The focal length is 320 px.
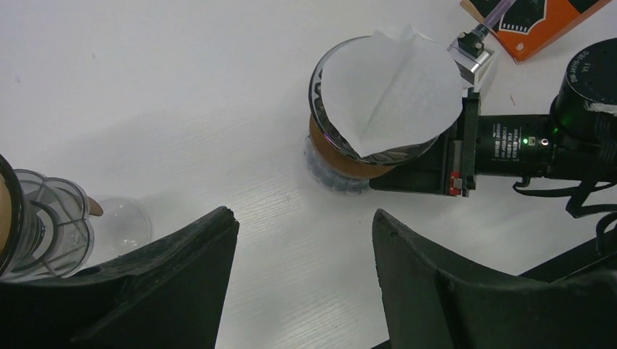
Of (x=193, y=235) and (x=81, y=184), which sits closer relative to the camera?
(x=193, y=235)

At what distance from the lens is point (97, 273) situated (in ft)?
0.236

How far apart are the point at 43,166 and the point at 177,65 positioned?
199 mm

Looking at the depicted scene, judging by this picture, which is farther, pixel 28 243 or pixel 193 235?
pixel 28 243

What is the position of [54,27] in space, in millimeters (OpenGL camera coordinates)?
(-335, 195, -405)

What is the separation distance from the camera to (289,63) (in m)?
0.425

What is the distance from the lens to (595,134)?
0.215 meters

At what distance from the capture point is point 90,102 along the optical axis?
389 millimetres

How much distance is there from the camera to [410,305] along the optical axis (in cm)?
8.7

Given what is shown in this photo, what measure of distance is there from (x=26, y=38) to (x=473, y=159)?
1.784 feet

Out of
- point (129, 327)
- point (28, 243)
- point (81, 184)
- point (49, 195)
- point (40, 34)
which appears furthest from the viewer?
point (40, 34)

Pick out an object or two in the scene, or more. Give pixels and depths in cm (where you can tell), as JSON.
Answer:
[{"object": "dripper", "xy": [345, 161]}, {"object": "coffee box", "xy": [542, 21], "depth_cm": 40.3}, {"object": "coffee filter", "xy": [393, 94], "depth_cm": 21.0}]

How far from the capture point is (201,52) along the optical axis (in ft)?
1.368

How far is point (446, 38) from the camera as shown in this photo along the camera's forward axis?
45.6 cm

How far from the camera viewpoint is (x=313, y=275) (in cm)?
36.9

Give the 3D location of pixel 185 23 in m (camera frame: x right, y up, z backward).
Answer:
(-0.173, 0.209, -0.424)

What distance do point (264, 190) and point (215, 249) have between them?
268 millimetres

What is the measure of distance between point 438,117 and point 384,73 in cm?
4.7
